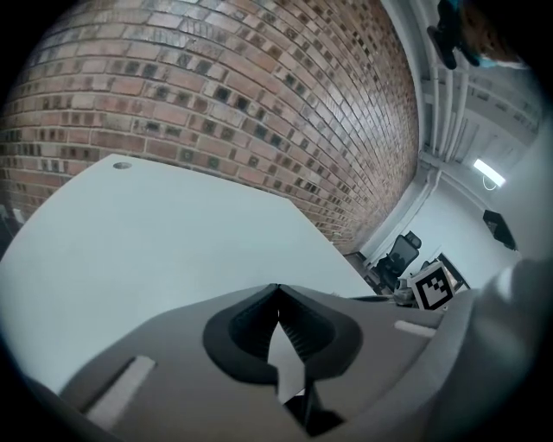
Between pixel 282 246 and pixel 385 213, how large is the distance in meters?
2.854

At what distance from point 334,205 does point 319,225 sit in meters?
0.222

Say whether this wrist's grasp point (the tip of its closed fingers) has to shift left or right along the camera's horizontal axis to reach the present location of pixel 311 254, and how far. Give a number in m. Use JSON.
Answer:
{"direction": "right", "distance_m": 0.099}

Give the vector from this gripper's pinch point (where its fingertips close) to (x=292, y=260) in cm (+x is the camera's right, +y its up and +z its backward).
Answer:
(3.4, -4.4, -20.1)

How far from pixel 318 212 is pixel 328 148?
18.69 inches

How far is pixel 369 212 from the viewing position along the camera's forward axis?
5.183 ft

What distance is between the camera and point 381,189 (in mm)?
1344

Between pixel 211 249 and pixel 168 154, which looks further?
pixel 168 154

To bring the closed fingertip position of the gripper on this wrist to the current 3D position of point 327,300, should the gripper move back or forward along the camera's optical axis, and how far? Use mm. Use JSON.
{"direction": "back", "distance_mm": 34}

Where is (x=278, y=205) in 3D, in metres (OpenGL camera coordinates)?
(0.013, 0.063, -0.553)

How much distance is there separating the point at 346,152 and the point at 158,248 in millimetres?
969

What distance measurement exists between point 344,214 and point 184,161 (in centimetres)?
131.3

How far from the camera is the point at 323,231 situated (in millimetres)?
1223

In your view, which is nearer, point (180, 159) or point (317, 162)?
point (180, 159)

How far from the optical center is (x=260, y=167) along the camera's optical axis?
1.804 ft

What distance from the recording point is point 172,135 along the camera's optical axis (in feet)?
1.053

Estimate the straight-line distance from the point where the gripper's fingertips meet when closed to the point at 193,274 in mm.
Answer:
143

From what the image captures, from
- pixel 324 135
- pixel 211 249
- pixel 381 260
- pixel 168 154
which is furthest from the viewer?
pixel 381 260

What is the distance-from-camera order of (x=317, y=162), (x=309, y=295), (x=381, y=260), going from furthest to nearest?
(x=381, y=260) > (x=317, y=162) > (x=309, y=295)

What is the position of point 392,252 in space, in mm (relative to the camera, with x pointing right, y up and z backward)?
(1839, -503, -1615)

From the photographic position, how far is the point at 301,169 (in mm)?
653

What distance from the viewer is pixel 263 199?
52.4 centimetres

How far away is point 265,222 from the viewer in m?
0.392

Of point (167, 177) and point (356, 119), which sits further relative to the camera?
point (356, 119)

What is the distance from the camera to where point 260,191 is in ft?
1.956

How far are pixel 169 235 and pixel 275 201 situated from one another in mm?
441

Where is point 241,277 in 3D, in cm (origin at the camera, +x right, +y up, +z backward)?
(-5.7, -9.6, -20.6)
